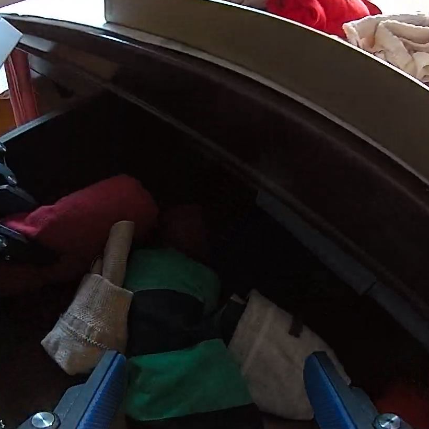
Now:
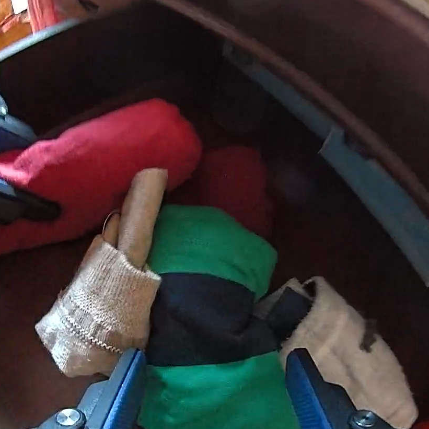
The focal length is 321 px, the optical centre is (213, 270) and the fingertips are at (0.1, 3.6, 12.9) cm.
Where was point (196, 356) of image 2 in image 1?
[162, 346]
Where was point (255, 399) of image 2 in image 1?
[209, 374]
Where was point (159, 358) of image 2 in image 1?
[135, 350]
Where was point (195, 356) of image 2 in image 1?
[162, 346]
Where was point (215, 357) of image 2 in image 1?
[176, 345]
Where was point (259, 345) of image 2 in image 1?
[209, 334]
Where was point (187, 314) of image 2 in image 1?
[154, 317]
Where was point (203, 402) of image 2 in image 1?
[169, 377]
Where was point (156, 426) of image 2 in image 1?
[136, 407]
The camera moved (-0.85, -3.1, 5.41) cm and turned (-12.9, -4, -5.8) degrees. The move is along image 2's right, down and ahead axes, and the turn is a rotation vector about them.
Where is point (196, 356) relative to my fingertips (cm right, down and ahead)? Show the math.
In image 1: (162, 346)
Lens distortion: small
Without the rotation = (162, 346) rotated by (12.9, 4, 5.8) degrees = (182, 268)
Disparity in y = 268 - 356 = -88 px
Pixels from centre = 268 - 270 = -2 px
Depth = (focal length · move down - pixels from centre · move ahead) / disparity = (321 · (-3.1) - (-2) · 5.41) / (-88) = (-995.1 - (-10.82)) / (-88) = -984.28 / (-88) = 11.2 cm
Right of the camera = (x - centre x) · depth / focal length = (196 - 213) · 11.2 / 321 = -0.6 cm
Down from the camera = (y - centre y) · depth / focal length = (356 - 270) · 11.2 / 321 = 3.0 cm
Offset = (right, down, depth) - fingertips = (-0.6, 3.0, 11.2) - (0.1, 3.6, 12.9) = (-0.7, -0.6, -1.7) cm
Between the fingers? yes
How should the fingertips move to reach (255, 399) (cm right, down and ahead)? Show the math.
In image 1: (209, 374)
Lens distortion: large, but it has little effect on this depth
Without the rotation = (209, 374) rotated by (12.9, 4, 5.8) degrees = (225, 299)
Disparity in y = 299 - 399 = -100 px
Pixels from centre = 299 - 270 = 29 px
Depth = (focal length · move down - pixels from centre · move ahead) / disparity = (321 · (-3.1) - 29 · 5.41) / (-100) = (-995.1 - 156.89) / (-100) = -1151.99 / (-100) = 11.5 cm
Right of the camera ≈ 1.6 cm
Down from the camera ≈ 4.9 cm
Offset = (right, down, depth) - fingertips = (1.6, 4.9, 11.5) - (0.1, 3.6, 12.9) = (1.5, 1.3, -1.4) cm
Between the fingers? yes
